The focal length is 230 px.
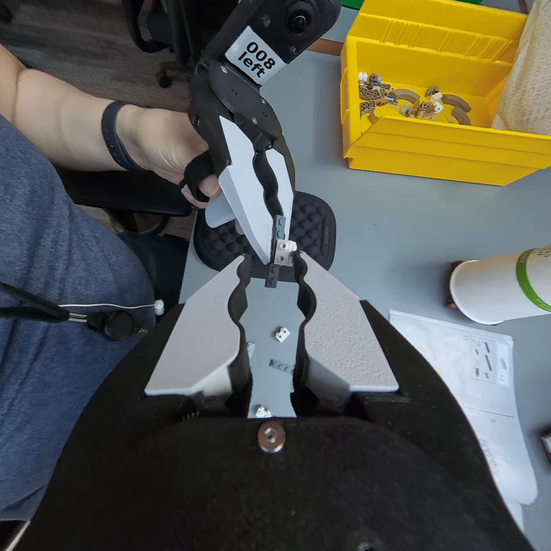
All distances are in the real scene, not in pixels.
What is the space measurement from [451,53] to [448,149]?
0.202 metres

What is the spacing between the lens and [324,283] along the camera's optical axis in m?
0.105

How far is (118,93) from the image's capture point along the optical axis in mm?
1190

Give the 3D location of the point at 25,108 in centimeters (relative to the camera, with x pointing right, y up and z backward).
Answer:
(-28.1, 18.8, -26.1)

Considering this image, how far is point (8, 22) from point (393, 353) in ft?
7.485

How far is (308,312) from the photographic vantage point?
0.330 feet

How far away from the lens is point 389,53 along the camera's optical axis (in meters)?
0.364

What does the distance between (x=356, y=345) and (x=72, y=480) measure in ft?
0.249

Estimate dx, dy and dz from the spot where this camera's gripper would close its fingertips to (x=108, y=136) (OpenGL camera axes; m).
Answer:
(-0.168, 0.128, -0.082)

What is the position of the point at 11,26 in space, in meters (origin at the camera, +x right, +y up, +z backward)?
(-1.385, 1.306, -1.212)

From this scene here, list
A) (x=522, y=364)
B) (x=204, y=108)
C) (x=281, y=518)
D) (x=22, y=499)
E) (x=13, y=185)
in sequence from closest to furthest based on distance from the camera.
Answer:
(x=281, y=518), (x=204, y=108), (x=13, y=185), (x=22, y=499), (x=522, y=364)

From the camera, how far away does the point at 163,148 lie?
7.91 inches

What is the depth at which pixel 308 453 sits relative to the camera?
0.156ft

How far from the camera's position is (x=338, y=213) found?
0.336 meters

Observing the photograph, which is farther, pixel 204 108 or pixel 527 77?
pixel 527 77

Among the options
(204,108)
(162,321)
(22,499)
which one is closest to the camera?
(162,321)

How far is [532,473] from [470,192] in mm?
376

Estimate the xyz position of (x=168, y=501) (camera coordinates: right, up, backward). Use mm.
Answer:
(-19, -41, -41)

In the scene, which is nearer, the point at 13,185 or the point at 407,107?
the point at 13,185

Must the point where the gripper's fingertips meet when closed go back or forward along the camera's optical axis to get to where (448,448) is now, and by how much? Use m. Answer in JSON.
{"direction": "back", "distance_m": 0.102}

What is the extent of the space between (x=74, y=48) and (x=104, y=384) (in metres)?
1.971

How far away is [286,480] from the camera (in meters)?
0.044

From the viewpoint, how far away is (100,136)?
25.5 cm

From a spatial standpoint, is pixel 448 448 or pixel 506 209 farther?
pixel 506 209

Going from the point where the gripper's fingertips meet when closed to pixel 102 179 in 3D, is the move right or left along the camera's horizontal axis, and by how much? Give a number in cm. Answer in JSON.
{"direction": "left", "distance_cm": 26.0}

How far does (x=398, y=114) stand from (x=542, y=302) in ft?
1.122

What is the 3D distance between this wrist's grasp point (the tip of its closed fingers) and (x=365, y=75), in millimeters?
429
